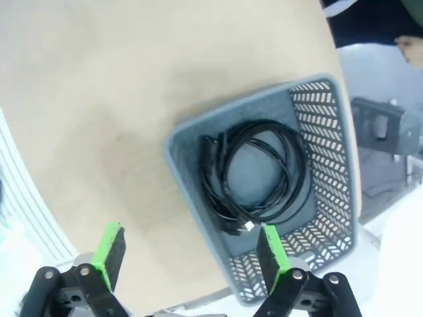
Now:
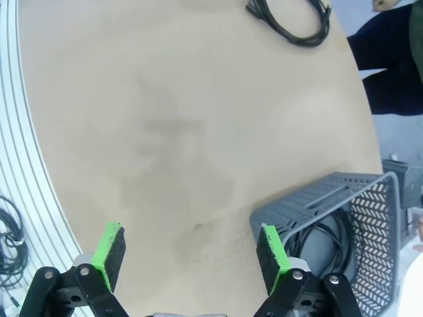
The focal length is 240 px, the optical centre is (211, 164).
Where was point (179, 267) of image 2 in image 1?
[105, 181]
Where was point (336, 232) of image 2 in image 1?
[282, 154]
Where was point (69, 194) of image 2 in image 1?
[13, 119]
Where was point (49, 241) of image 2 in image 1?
[17, 173]
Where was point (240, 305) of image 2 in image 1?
[174, 227]
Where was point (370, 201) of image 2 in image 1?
[315, 115]
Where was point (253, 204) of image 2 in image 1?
[174, 114]
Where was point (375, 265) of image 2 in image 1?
[332, 198]
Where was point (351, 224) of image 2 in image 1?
[302, 146]
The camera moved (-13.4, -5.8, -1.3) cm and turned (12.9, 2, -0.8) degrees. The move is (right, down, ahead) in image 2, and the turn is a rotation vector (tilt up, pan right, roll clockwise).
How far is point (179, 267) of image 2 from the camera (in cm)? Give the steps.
Same point in image 1: (105, 181)
Lens distortion: too large to triangulate
Depth by eye ≈ 35.6 cm
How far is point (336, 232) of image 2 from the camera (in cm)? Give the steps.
Same point in image 1: (282, 154)
Lens distortion: too large to triangulate
Depth by eye ≈ 40.9 cm
